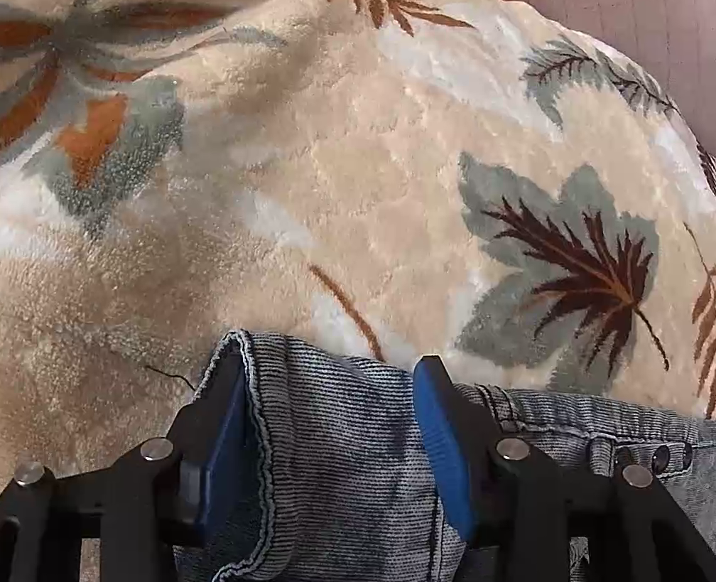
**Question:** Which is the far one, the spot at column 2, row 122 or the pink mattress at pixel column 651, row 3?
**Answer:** The pink mattress at pixel column 651, row 3.

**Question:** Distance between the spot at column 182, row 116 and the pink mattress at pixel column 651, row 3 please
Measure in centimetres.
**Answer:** Approximately 40.2 cm.

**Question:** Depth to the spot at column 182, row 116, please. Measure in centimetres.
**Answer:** Approximately 12.4 cm.

